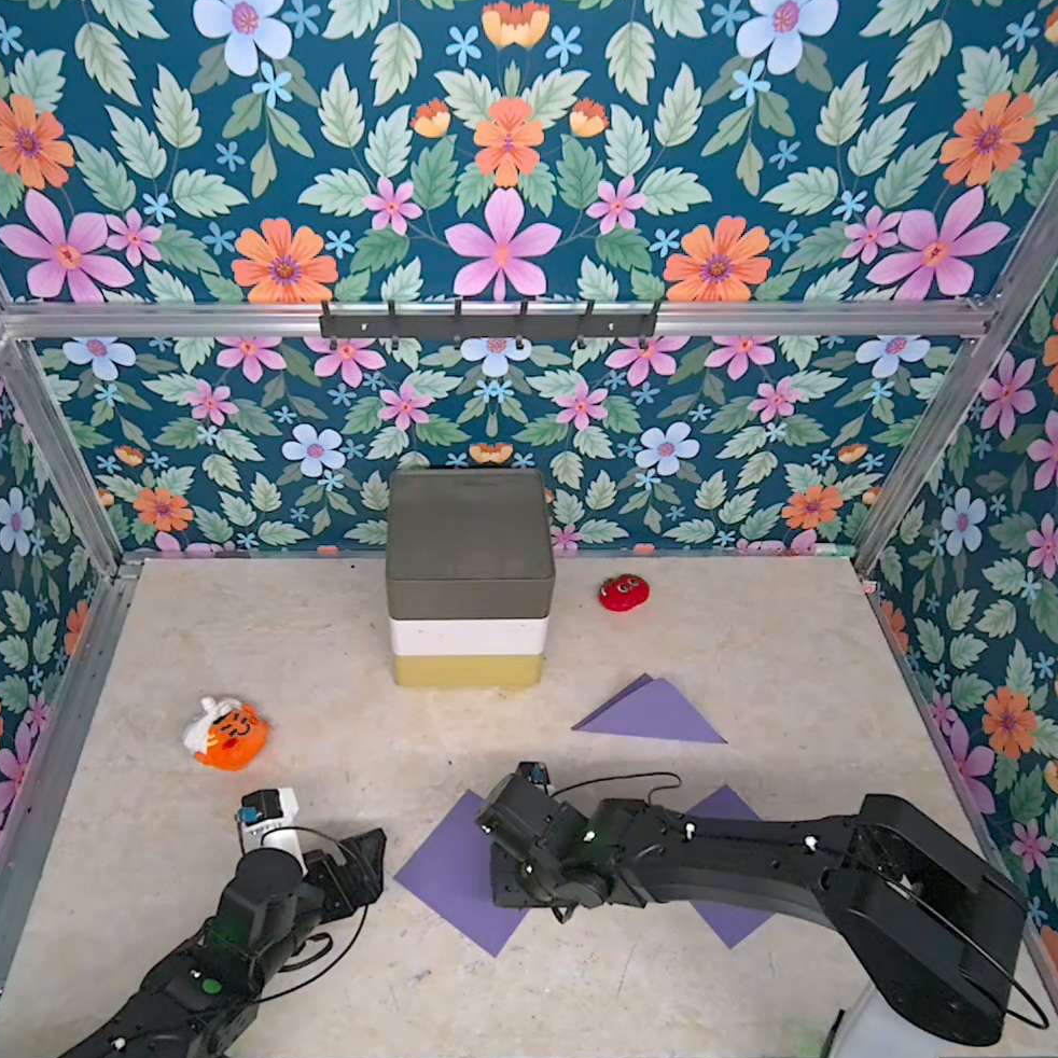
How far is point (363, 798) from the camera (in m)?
0.972
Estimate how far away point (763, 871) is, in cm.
52.7
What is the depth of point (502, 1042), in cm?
80.2
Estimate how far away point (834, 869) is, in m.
0.491
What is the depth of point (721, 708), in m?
1.054
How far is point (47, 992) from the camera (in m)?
0.833
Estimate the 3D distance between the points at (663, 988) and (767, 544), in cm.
72.7
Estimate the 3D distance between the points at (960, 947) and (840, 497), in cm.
86.8
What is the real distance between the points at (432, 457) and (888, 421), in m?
0.629
